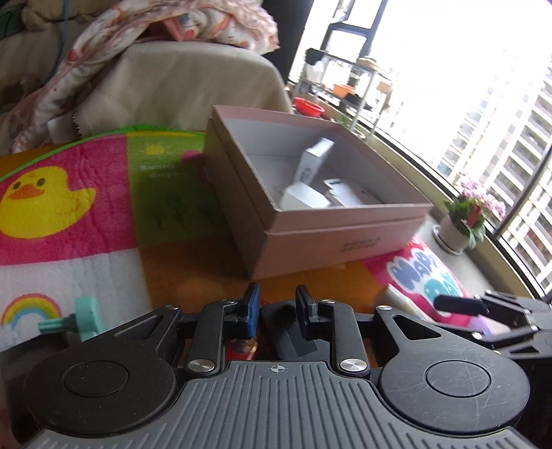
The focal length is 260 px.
Input: Which is closer to the camera if you compare the spot at [373, 333] and the spot at [402, 344]? Reply in plain English.
Output: I'd say the spot at [402, 344].
Input: What's the depth of the spot at [332, 72] in this frame? In cm, please. Roughly is fine. Reply in plain English.
Output: Close to 231 cm.
Input: Give the depth of the spot at [428, 252] relative to the camera. In cm, please. Roughly is fine. Reply in plain English.
Output: I'd say 31 cm.
Input: The spot at [402, 344] and the spot at [276, 193]: distance? In cm, please. Roughly is fine. Reply in plain English.
Output: About 24 cm, straight-line.
Input: Based on this photo, what's the distance between the spot at [373, 333] and the spot at [230, 265]? In cm, please. Roughly is fine. Reply in plain English.
Output: About 13 cm.
Input: Find the distance between the spot at [150, 257] and the camera. In cm, please. Roughly is fine. Reply in plain English.
Output: It's 18 cm away.
Input: Tell me if the spot at [276, 193] is nearer to the camera than 60 cm.
Output: Yes.
